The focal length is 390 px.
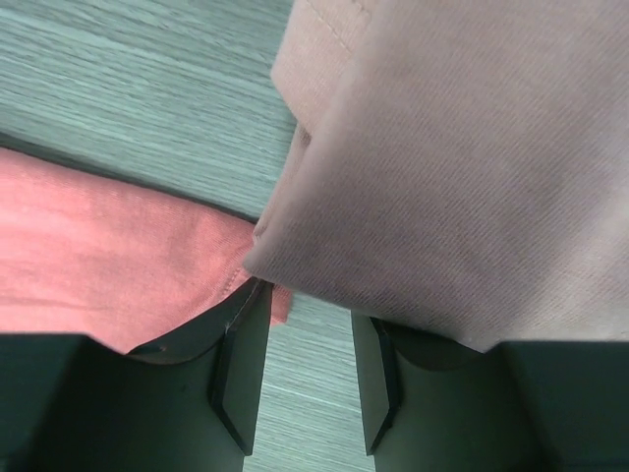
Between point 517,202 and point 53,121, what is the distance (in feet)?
0.517

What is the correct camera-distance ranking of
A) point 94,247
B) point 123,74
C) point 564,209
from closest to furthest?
point 564,209 < point 123,74 < point 94,247

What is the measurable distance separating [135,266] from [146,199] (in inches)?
1.22

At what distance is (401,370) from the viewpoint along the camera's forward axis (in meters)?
0.061

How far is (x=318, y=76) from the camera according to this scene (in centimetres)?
7.8

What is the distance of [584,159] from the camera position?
0.060 m

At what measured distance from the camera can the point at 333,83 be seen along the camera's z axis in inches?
3.01

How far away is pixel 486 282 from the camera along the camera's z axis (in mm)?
74

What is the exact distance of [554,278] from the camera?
0.071 meters

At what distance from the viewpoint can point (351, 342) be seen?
0.169 metres

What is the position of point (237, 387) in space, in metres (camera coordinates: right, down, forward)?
(-0.018, 0.034, 0.086)

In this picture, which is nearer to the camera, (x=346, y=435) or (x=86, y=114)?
(x=86, y=114)

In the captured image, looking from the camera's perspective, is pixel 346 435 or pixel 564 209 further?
pixel 346 435

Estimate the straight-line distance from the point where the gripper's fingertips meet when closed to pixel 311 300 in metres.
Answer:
0.017

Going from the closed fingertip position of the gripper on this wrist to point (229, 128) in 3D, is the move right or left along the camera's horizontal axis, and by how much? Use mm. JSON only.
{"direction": "left", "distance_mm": 28}

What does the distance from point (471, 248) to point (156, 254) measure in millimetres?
126

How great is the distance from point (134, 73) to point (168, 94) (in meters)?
0.014

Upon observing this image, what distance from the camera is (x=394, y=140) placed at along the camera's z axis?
0.065 meters

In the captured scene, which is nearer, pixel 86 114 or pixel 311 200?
pixel 311 200

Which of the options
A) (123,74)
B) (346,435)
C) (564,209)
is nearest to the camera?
(564,209)

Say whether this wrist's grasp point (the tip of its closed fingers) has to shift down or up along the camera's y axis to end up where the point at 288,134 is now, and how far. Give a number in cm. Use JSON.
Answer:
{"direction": "up", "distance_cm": 5.4}

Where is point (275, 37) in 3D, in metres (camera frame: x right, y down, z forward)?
(-0.013, -0.065, 0.126)

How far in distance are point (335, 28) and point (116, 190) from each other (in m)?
0.112

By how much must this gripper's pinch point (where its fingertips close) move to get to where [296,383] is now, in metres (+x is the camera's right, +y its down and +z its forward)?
(-0.006, 0.051, 0.032)

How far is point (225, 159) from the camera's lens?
0.467 feet

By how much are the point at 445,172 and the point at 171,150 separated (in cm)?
11.0

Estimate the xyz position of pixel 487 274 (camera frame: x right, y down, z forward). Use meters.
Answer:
(0.033, 0.007, 0.073)
